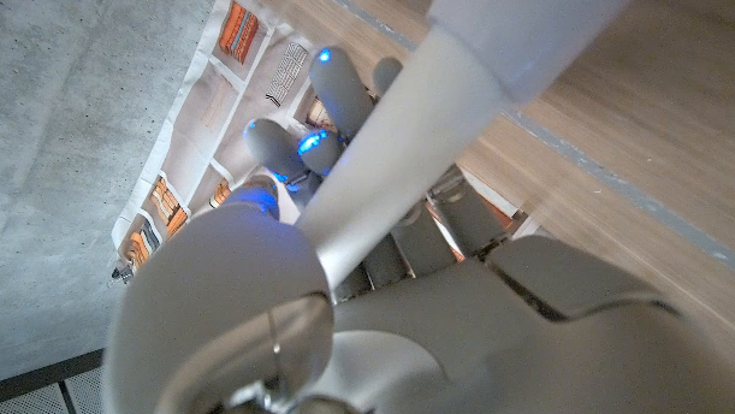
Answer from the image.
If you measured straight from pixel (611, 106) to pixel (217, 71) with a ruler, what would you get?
85.0 cm
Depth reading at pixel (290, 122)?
61.0 cm
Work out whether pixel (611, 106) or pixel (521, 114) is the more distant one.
pixel (521, 114)
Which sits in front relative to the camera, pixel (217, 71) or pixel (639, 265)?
pixel (639, 265)
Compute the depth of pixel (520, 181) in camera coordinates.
30.4 cm
